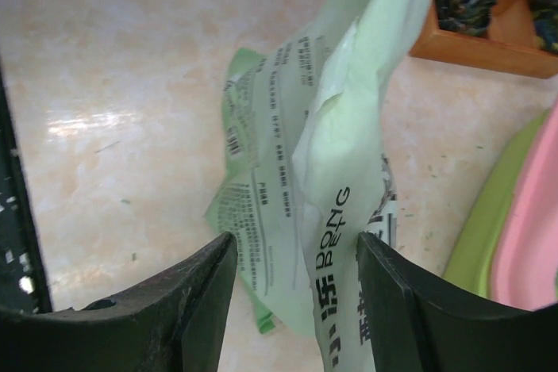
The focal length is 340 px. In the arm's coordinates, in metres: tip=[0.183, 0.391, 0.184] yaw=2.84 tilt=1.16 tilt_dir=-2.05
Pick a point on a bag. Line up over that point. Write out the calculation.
Bag: at (344, 157)
Spot straight below the gripper: (299, 238)
Error right in the picture ≈ 0.003 m
Error up in the picture ≈ 0.025 m
Picture right, in the arm's axes = (cos(yaw), sin(yaw)) = (cos(2.84), sin(2.84)) = (-0.955, 0.297)
Picture up, in the arm's axes = (-sin(yaw), cos(yaw)) = (-0.297, -0.955)
Move = error right × picture right + error up × picture up = 0.003 × (-0.955, 0.297) + 0.025 × (-0.297, -0.955) = (-0.010, -0.023) m
Target = tip + move = (0.183, 0.391) + (-0.010, -0.023) = (0.173, 0.368) m
Distance to move = √((-0.010)² + (-0.023)²) = 0.025 m
Already lined up (within 0.02 m)? 0.025 ≥ 0.02, so no
